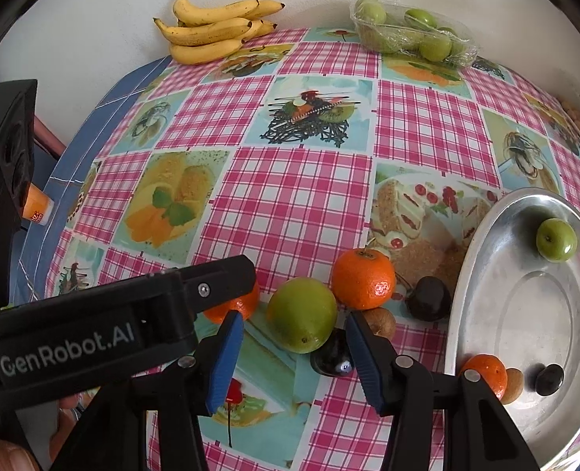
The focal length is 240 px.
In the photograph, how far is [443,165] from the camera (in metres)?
0.171

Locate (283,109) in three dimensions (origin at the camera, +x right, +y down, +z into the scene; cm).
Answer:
(-0.7, -13.3, 23.0)

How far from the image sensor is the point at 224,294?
0.321 feet

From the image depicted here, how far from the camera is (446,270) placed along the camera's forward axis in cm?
14.2

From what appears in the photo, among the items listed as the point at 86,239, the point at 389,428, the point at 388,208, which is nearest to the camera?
the point at 389,428

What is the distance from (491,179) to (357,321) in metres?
0.184

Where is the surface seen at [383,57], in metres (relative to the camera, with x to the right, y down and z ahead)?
(0.124, -0.245, 0.245)

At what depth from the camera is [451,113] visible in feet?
0.626

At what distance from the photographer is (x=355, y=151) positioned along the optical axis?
0.192 meters

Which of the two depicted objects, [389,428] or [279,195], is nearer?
[389,428]

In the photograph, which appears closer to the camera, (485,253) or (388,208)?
(485,253)

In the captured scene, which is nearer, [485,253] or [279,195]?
[485,253]

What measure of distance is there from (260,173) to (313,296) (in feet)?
0.408

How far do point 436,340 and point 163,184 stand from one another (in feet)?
0.909

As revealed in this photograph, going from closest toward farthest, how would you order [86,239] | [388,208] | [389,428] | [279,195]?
[389,428]
[388,208]
[279,195]
[86,239]

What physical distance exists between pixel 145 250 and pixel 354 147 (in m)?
0.209

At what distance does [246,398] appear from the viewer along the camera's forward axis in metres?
0.135

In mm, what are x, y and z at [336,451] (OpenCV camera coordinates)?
(30, 141, 109)

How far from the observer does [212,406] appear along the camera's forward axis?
0.059 meters

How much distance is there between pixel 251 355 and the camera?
147 millimetres

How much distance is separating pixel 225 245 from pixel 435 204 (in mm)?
165

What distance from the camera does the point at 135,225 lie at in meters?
0.214

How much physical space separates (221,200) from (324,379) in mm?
160
